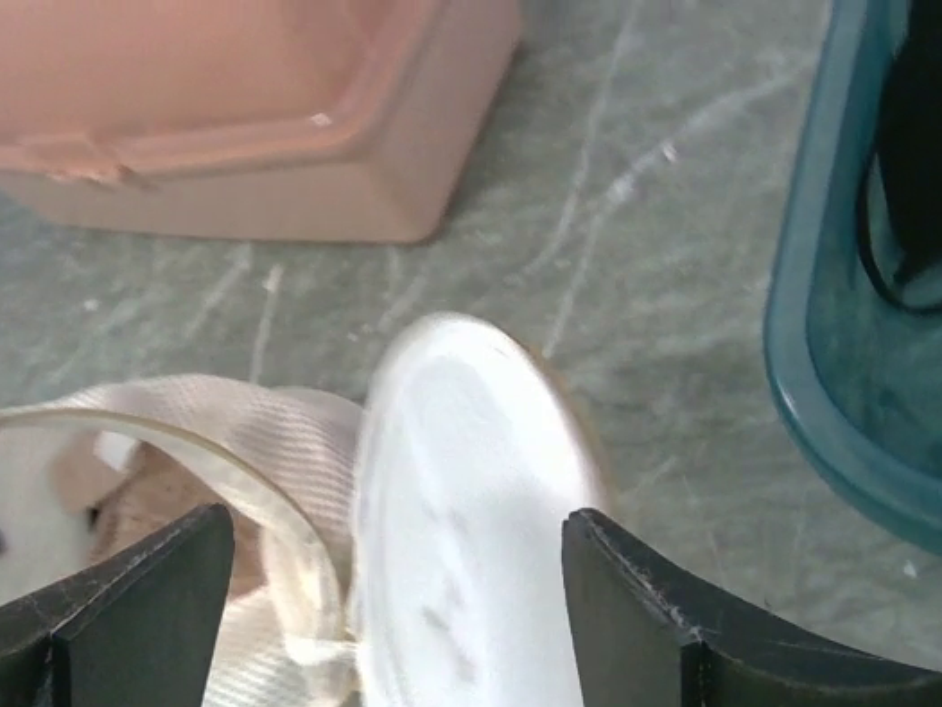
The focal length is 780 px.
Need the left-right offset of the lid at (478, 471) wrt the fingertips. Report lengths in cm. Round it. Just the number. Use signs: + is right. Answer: 2
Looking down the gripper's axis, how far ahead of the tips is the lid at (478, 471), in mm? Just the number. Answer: 43
